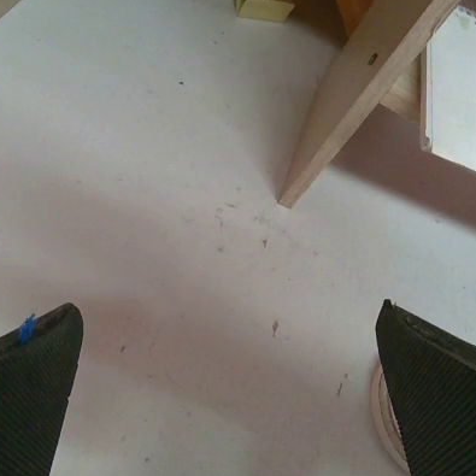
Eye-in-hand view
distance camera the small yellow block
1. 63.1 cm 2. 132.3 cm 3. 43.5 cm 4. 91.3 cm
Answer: 3
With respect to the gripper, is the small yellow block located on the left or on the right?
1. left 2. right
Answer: 2
